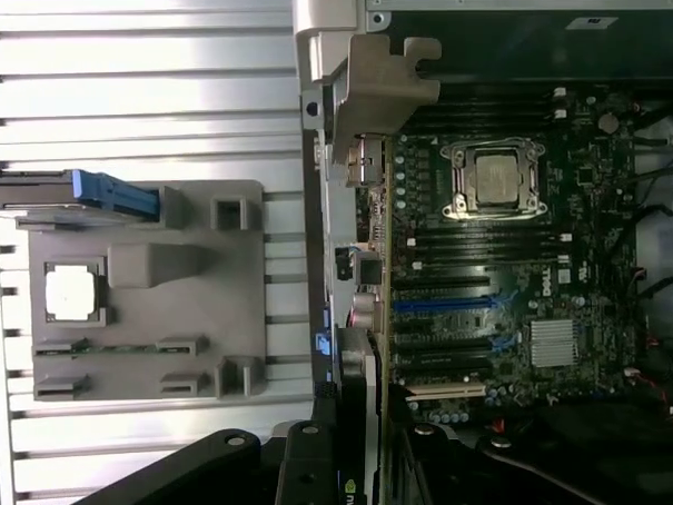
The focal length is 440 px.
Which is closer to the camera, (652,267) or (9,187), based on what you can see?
(9,187)

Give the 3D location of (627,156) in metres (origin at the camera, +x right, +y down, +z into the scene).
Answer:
(0.285, -0.094, 0.423)

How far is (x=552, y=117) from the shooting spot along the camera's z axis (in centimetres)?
41.2

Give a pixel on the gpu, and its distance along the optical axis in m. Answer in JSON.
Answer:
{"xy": [357, 436], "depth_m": 0.131}

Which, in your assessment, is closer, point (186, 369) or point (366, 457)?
point (366, 457)

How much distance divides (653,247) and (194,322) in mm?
465

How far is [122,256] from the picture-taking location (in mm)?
279

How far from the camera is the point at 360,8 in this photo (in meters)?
0.262

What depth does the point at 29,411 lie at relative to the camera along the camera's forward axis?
423mm

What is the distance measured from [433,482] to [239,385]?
345 millimetres

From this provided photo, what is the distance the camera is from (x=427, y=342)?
0.416 meters

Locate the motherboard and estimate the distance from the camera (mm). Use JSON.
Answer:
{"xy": [507, 269], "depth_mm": 417}

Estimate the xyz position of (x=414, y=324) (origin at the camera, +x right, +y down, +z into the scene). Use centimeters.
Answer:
(7.4, 6.8, 41.5)

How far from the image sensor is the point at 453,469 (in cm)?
8.7

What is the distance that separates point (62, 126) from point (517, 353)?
1.610ft

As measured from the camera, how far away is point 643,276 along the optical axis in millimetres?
407

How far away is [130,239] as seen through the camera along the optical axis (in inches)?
16.33

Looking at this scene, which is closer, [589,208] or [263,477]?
[263,477]

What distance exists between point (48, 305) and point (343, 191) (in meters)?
0.313
